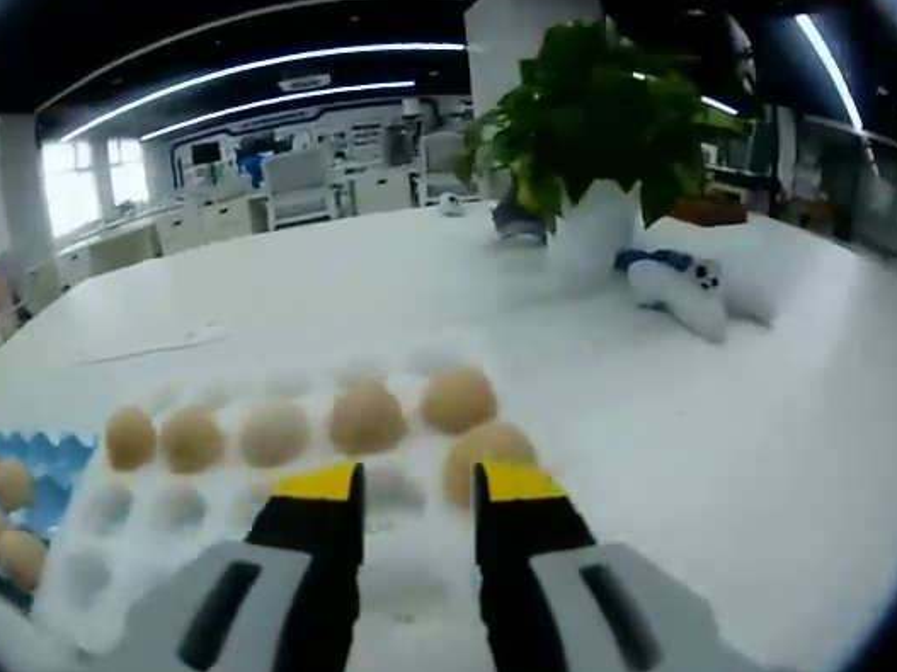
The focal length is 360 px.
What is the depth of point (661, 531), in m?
0.124
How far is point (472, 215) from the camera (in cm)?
82.0
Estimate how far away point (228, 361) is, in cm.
31.6
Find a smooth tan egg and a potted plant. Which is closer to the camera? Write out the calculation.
Smooth tan egg: pixel (458, 404), depth ≈ 18.1 cm
Potted plant: pixel (603, 128), depth ≈ 31.4 cm
Comparison: 18.1 < 31.4
Closer to the camera: smooth tan egg
